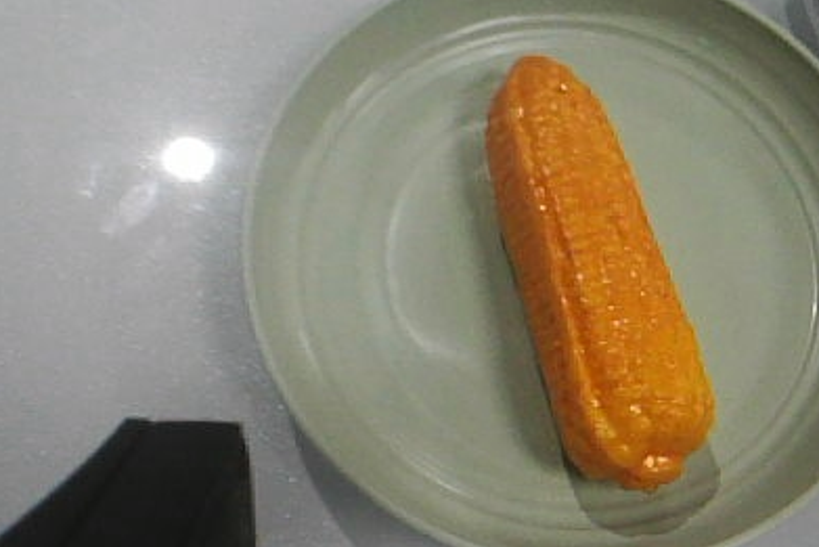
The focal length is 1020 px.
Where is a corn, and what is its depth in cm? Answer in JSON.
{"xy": [614, 342], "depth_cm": 27.1}
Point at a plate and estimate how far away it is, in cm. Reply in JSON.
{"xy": [386, 315], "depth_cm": 30.5}
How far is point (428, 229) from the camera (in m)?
0.32
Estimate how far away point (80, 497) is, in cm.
9.3
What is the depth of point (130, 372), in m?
0.30
